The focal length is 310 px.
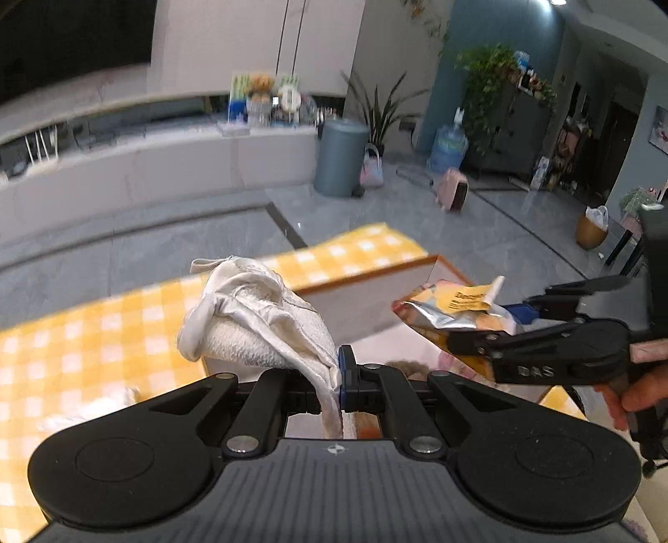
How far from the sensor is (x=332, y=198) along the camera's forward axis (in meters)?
1.567

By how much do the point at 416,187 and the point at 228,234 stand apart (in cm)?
122.9

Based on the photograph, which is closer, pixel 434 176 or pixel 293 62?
pixel 293 62

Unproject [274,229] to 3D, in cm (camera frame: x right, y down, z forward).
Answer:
(-25.7, -21.1, 128.8)

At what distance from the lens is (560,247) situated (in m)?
1.695

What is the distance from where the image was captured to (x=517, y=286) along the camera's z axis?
4.084ft

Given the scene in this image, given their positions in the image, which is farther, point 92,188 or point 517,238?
point 517,238

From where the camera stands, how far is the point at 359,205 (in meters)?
1.559

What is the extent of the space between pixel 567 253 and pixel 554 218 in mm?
660

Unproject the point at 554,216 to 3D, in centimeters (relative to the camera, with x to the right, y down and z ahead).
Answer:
(190.0, -54.0, 215.5)

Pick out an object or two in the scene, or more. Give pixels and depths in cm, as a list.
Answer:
- yellow checked desk [83, 342]: 28.4 cm

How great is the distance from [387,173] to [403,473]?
6.877 ft

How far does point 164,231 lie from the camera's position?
1.157 m

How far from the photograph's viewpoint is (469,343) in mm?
191

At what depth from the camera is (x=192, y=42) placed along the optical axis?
3.447 ft

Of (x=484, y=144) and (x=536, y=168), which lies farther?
(x=536, y=168)

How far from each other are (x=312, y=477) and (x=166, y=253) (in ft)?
3.925

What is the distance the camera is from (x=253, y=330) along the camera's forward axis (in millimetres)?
92
